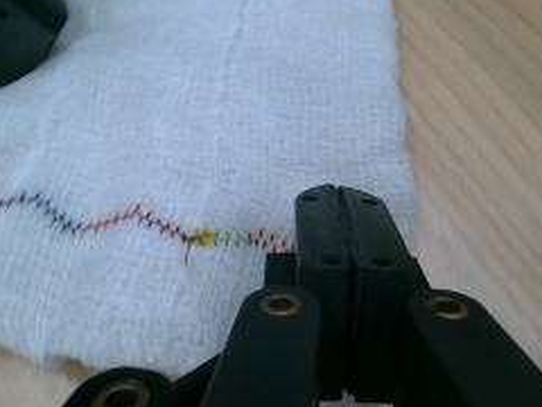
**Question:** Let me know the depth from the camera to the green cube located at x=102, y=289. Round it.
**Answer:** I can't find the green cube in this picture.

